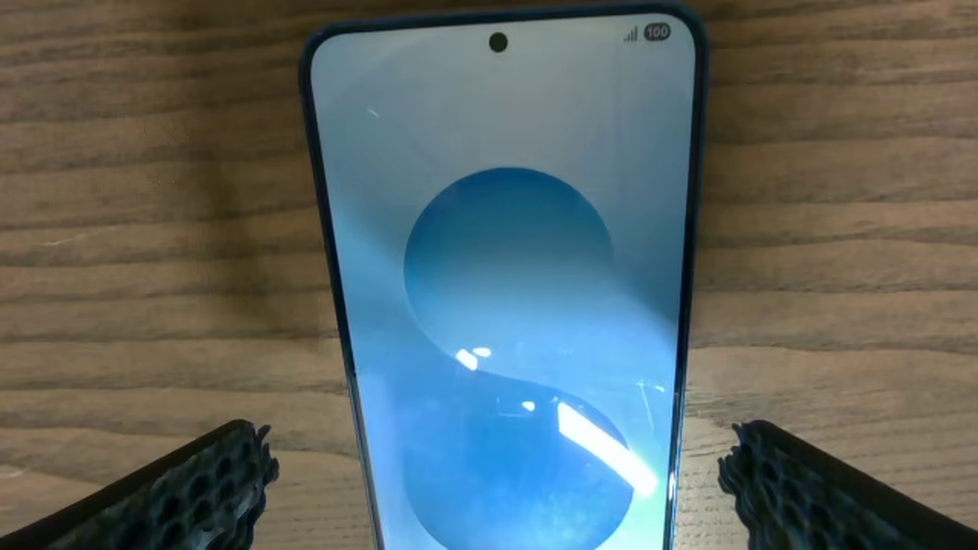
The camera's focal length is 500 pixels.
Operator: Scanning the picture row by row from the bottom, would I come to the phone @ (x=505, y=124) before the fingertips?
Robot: No.
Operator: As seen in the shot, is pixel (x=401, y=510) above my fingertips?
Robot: No.
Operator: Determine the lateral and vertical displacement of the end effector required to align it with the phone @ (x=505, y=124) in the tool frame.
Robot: Move 0.003 m to the right and 0.057 m up.
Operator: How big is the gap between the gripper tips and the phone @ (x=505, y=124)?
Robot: Distance is 0.062 m.
